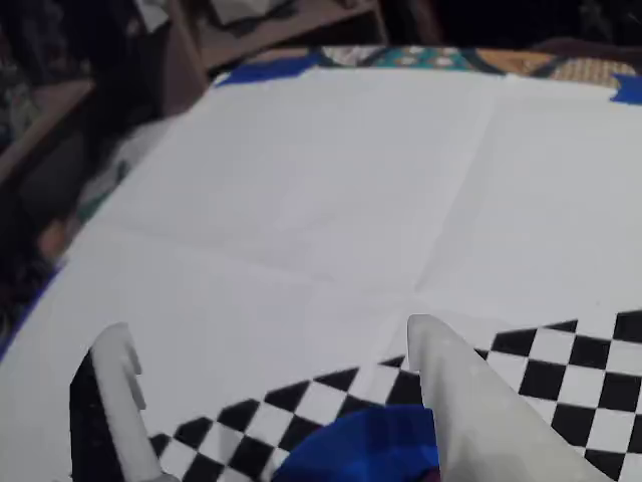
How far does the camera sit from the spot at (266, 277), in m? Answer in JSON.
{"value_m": 0.328}
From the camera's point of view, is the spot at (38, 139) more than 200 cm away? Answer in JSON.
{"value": false}
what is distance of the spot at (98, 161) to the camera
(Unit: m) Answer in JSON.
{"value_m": 1.083}
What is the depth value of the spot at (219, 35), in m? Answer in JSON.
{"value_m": 1.111}
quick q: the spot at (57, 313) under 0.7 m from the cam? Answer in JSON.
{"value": true}
